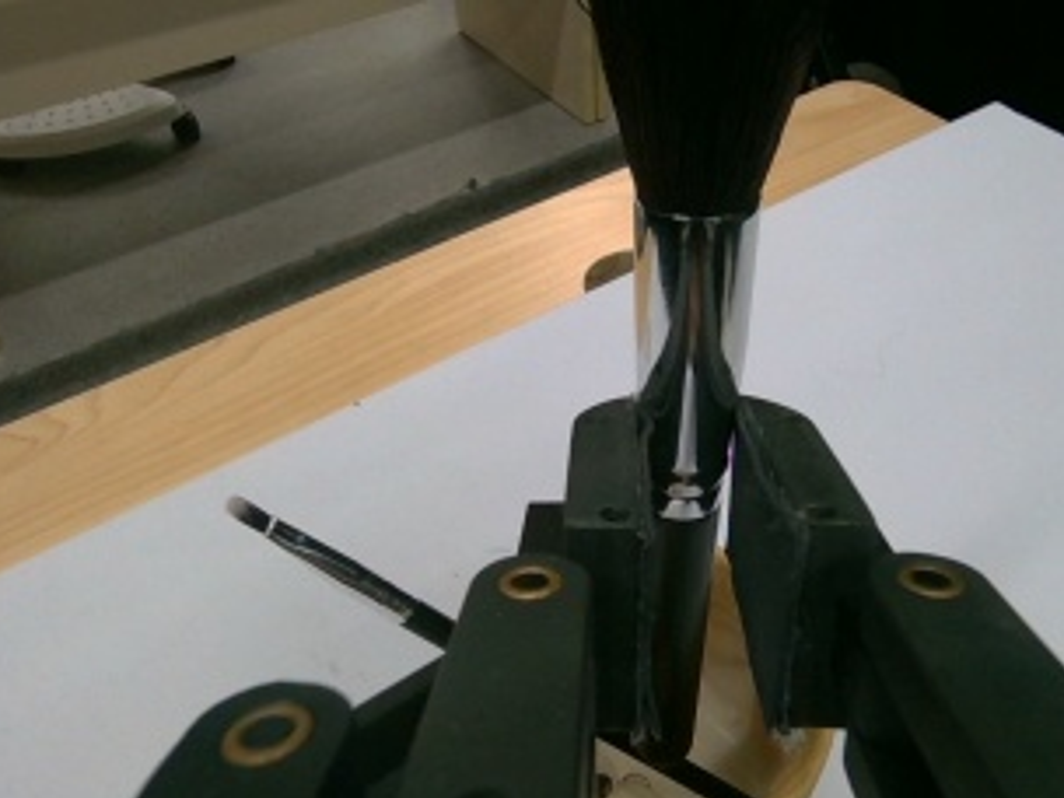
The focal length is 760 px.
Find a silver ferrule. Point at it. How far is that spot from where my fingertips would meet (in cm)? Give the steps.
Where the fingertips would meet: pixel (674, 470), depth ≈ 11.4 cm
Silver ferrule: pixel (694, 253), depth ≈ 7.9 cm
Ahead = object depth − fingertip depth = 7.9 − 11.4 = -3.5 cm
Right of the fingertips ≈ -0.1 cm
Down from the fingertips ≈ -2.5 cm
Straight-line distance = √(ahead² + right² + down²) = √((-3.5)² + (-0.1)² + (-2.5)²) = 4.3 cm
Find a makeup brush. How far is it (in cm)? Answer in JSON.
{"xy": [705, 57], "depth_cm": 6.8}
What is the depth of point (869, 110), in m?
0.47
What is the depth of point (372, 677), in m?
0.23
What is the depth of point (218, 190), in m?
1.49
